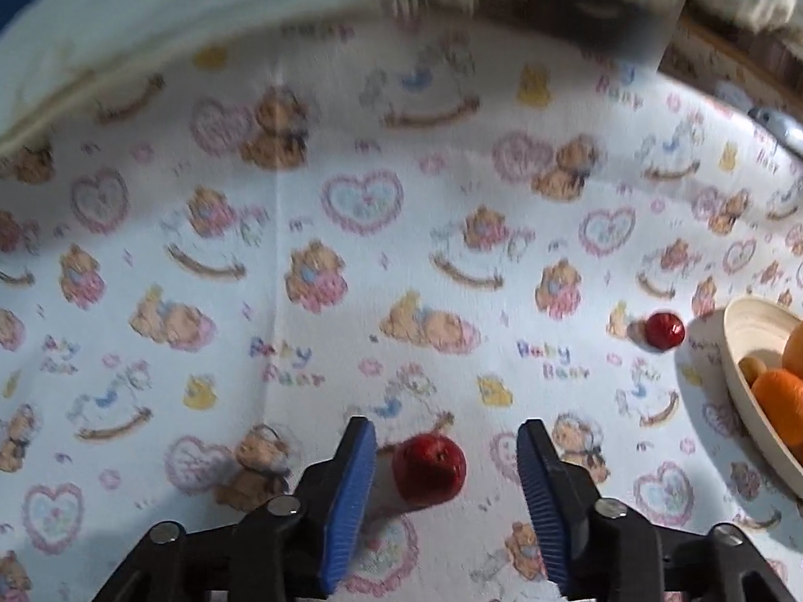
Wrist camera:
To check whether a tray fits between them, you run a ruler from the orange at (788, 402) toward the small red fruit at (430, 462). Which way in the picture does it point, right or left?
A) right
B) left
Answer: B)
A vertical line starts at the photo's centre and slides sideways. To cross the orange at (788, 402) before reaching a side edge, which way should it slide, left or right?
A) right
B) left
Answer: A)
